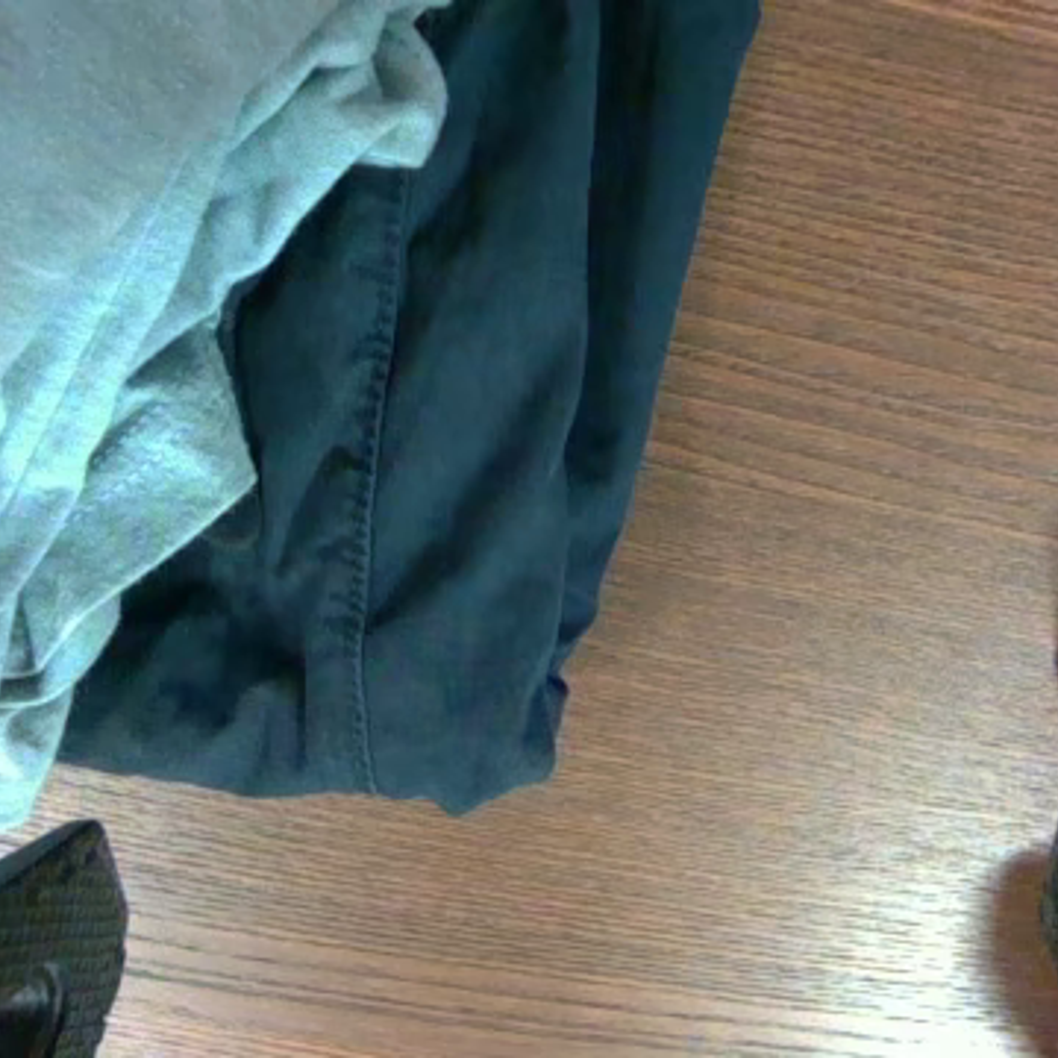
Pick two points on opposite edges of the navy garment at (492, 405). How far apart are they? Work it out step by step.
Physical size: about 8.2 cm
Opposite edges: (231, 329), (641, 448)
Size in pixels = sqrt((641 - 231)^2 + (448 - 329)^2) = 427 px
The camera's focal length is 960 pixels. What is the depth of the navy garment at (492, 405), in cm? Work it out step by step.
Distance from the camera = focal length * physical size / size in pixels = 960 * 8.2 / 427 = 18.4 cm
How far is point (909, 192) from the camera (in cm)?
20.3
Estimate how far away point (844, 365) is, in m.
0.212
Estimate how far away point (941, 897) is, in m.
0.245
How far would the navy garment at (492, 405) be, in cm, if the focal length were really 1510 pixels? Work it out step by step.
Distance from the camera = focal length * physical size / size in pixels = 1510 * 8.2 / 427 = 29.0 cm
